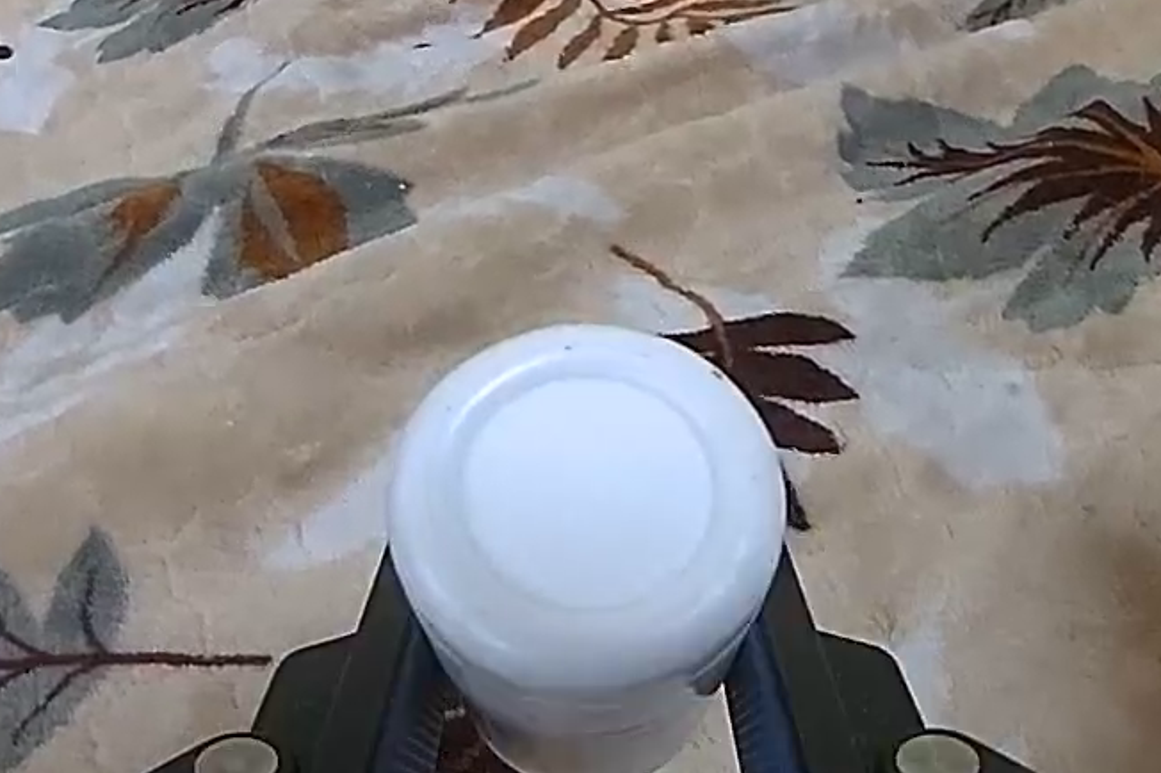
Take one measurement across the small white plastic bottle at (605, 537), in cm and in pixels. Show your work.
Physical size ≈ 3.0 cm
Endpoints: (432, 645), (770, 436)
Size in pixels = √((770 - 432)² + (645 - 436)²) = 397 px
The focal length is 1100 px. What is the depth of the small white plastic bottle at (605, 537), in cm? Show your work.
Distance from the camera = focal length × physical size / size in pixels = 1100 × 3.0 / 397 = 8.3 cm
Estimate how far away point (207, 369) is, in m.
0.238
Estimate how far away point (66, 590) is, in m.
0.200
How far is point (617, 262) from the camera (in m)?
0.274
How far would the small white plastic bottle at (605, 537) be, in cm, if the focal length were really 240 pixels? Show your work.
Distance from the camera = focal length × physical size / size in pixels = 240 × 3.0 / 397 = 1.8 cm
